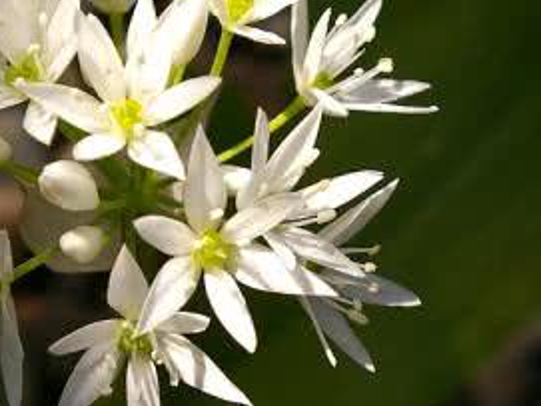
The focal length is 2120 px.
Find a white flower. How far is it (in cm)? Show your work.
Pixel: (220, 251)
Opposite edges: (196, 129), (254, 349)
Span in pixels = √((254 - 196)² + (349 - 129)²) = 228 px
Physical span ≈ 1.8 cm
Distance = focal length · physical span / span in pixels = 2120 · 1.8 / 228 = 16.7 cm
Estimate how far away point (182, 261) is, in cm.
16.7
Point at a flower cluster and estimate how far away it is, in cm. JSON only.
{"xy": [128, 143], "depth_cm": 16.8}
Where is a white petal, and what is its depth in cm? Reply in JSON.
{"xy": [10, 355], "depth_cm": 16.8}
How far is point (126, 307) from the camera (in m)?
0.17
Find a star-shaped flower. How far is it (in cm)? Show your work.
Pixel: (136, 357)
Opposite edges: (54, 343), (248, 401)
Span in pixels = √((248 - 54)² + (401 - 343)²) = 202 px
Physical span ≈ 1.6 cm
Distance = focal length · physical span / span in pixels = 2120 · 1.6 / 202 = 16.8 cm
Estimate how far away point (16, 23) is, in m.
0.17
